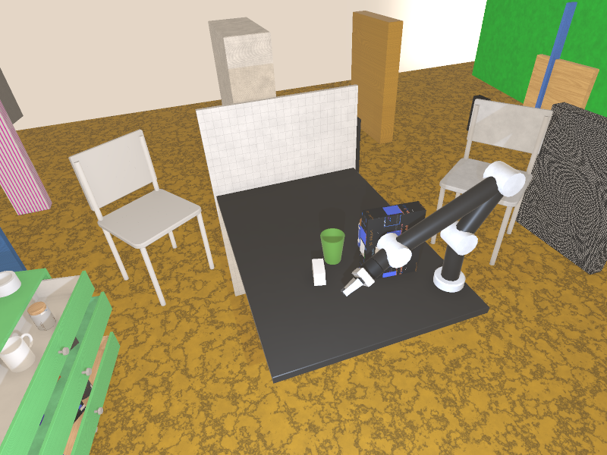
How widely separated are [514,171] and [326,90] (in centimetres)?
96.2

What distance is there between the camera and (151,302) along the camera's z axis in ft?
7.596

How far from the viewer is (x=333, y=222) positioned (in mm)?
1692

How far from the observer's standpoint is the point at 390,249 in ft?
3.967

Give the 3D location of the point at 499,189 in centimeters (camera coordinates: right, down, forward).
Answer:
(56.9, -11.1, 114.2)

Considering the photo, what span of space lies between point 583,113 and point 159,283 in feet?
8.644

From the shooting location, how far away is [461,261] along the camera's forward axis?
1280 millimetres

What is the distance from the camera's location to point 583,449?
1.557 m

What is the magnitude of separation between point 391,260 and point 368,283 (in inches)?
4.16

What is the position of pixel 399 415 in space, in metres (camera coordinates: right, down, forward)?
(0.414, 0.814, 1.699)

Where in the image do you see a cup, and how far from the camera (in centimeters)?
(332, 249), 141.7 centimeters

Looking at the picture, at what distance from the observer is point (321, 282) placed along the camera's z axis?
1380 mm

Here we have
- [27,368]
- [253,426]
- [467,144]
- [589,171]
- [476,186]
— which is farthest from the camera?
[467,144]

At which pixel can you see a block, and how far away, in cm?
(319, 271), 136.4 cm

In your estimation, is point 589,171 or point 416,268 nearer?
point 416,268

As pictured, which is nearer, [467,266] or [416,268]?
[416,268]

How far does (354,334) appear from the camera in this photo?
121.3 centimetres

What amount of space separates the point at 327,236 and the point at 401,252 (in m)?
0.349

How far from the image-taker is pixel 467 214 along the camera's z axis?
1210 millimetres
